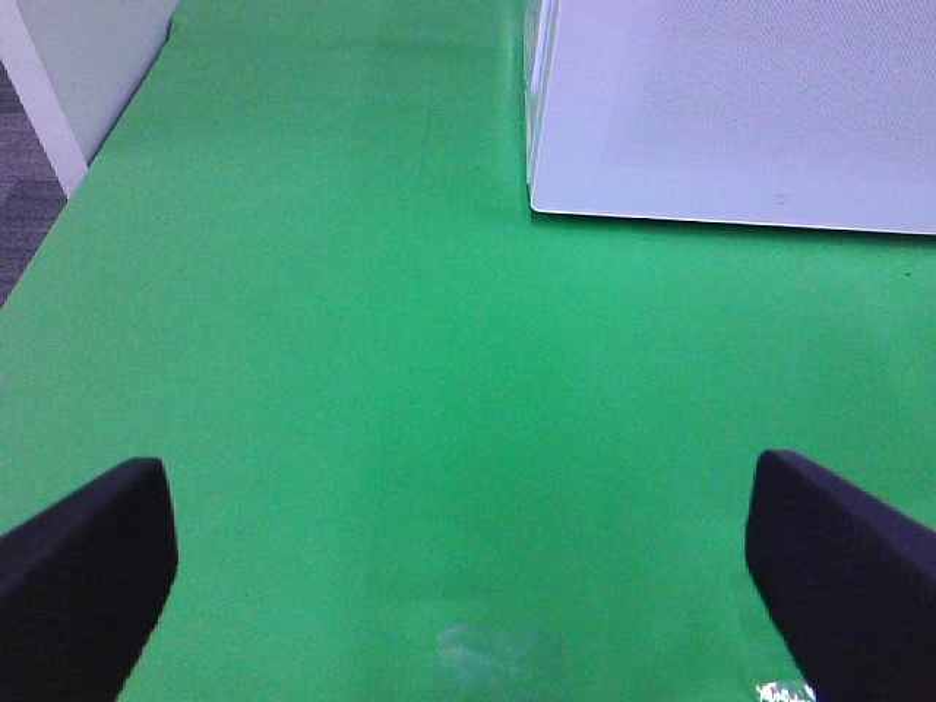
- How far do I shift left or right to line up with the microwave oven at x=731, y=103 in centimeters? Use signs: + is right.
= 17
- how far forward must the claw go to be level with the microwave oven at x=731, y=103
Answer in centimeters.
= 36
